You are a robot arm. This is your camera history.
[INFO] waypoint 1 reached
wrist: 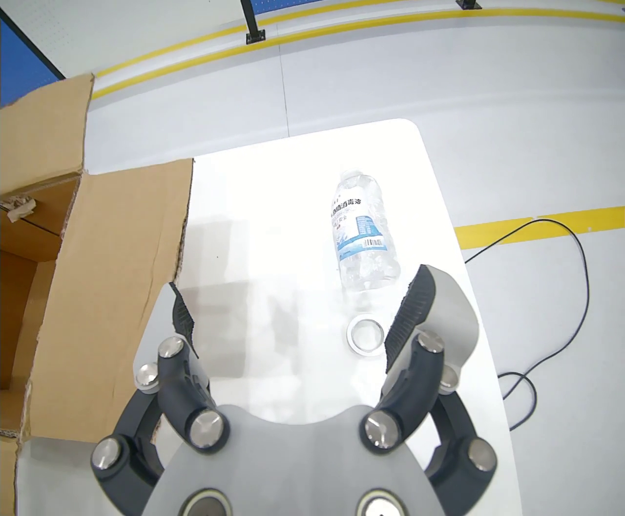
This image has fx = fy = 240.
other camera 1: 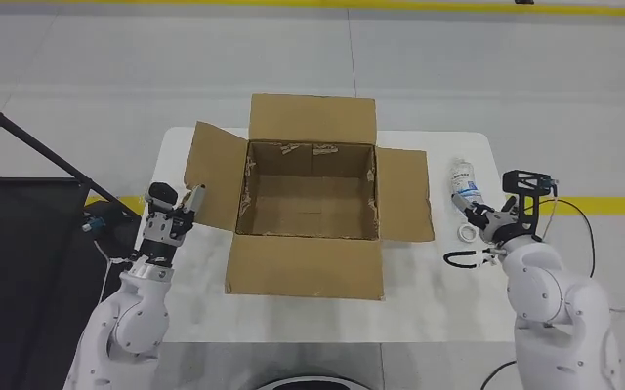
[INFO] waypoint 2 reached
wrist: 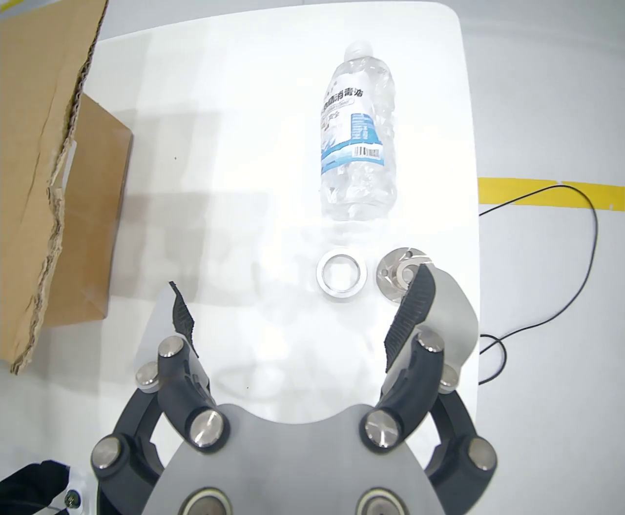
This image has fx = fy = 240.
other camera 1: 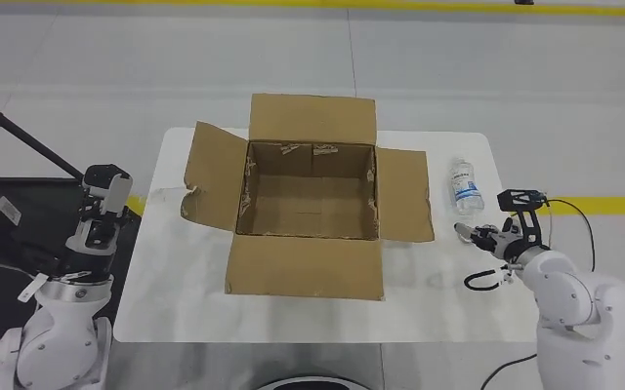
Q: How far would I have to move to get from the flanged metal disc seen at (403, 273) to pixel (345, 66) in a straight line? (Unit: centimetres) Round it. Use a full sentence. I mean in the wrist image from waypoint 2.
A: Going straight from the flanged metal disc seen at (403, 273) to pixel (345, 66) covers 20 cm.
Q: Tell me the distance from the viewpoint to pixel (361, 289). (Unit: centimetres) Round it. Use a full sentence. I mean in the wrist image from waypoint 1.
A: The depth of pixel (361, 289) is 31 cm.
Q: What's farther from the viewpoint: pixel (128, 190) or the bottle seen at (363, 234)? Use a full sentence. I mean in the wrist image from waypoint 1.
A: Comparing the bottle seen at (363, 234) and pixel (128, 190), the more distant object is the bottle seen at (363, 234).
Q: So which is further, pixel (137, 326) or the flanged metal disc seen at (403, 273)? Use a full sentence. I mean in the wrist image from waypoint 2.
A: Of pixel (137, 326) and the flanged metal disc seen at (403, 273), the camera is farther from pixel (137, 326).
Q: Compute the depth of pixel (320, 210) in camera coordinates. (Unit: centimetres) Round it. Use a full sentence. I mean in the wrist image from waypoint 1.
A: Measured from the camera, pixel (320, 210) is 35 cm away.
